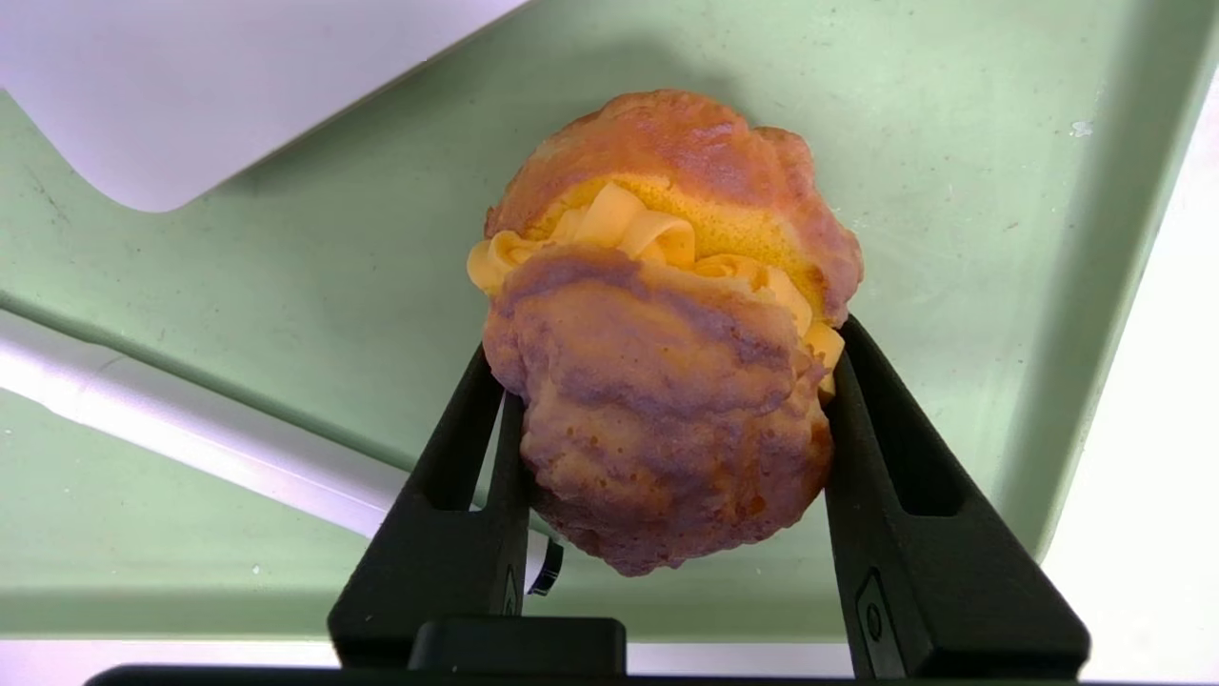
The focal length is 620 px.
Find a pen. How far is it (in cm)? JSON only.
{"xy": [189, 418], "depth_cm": 14.0}
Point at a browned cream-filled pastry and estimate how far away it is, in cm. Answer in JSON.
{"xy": [658, 381], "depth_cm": 8.6}
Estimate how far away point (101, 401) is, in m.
0.137
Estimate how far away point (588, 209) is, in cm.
9.6
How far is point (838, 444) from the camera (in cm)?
10.2
